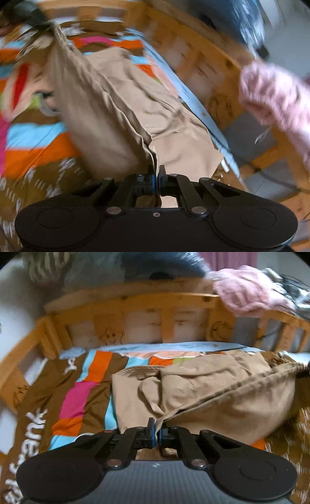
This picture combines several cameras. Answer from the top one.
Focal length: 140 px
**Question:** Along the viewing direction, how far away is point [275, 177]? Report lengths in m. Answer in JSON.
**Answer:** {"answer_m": 0.330}

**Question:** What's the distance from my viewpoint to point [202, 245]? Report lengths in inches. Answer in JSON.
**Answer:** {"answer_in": 1.4}

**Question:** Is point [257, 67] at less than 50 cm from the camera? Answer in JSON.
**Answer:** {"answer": true}

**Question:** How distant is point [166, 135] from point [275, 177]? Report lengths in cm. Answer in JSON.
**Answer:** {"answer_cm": 38.6}

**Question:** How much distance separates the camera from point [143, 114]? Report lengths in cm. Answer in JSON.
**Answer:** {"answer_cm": 34.5}

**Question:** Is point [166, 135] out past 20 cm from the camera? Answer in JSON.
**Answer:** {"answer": true}

